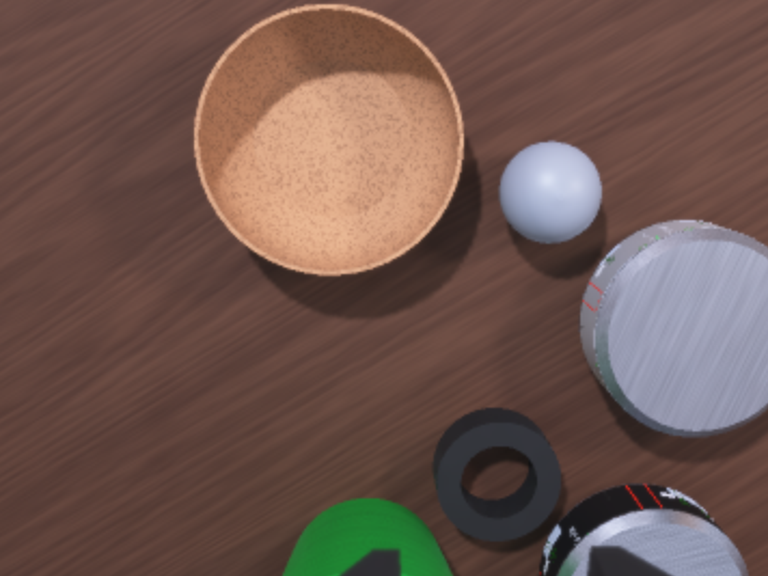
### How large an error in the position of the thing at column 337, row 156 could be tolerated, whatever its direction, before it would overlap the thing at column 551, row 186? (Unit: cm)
1.9

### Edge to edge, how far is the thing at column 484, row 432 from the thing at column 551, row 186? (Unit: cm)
7.6

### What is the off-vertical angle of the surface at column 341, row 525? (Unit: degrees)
7

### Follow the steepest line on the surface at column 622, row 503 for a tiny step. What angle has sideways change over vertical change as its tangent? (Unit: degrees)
1

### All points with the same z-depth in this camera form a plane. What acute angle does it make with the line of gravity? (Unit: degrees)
79

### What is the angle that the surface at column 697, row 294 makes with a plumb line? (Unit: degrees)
90

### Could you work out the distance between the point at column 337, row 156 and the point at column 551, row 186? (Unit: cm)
8.8

